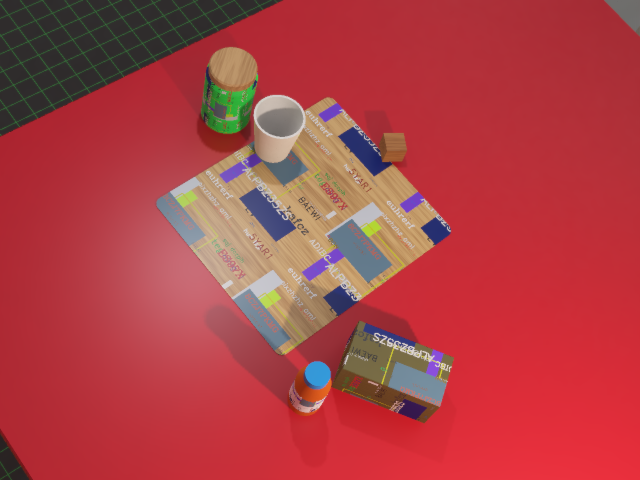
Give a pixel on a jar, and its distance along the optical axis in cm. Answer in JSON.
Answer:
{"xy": [229, 90], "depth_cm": 127.2}

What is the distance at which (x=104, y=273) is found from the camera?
1.239m

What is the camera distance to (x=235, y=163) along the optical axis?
4.411 ft

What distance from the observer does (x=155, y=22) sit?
234.1cm

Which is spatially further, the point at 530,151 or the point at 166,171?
the point at 530,151

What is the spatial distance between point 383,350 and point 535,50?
2.023ft

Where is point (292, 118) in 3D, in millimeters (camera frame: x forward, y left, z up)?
(1333, 38, 166)

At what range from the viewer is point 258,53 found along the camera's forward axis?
1437 mm

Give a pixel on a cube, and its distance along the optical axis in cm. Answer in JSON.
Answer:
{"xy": [392, 147], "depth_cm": 136.7}

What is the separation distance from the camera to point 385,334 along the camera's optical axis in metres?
1.192

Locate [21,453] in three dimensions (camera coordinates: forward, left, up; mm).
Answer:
(1122, 343, -246)

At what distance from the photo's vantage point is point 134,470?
113.6 cm

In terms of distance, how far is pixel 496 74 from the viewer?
150.0 centimetres

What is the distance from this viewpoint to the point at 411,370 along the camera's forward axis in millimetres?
1177

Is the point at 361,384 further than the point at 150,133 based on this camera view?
No

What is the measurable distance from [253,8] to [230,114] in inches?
46.04

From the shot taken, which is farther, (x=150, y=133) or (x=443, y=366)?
(x=150, y=133)

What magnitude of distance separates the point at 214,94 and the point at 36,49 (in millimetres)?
1116

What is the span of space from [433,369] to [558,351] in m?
0.218
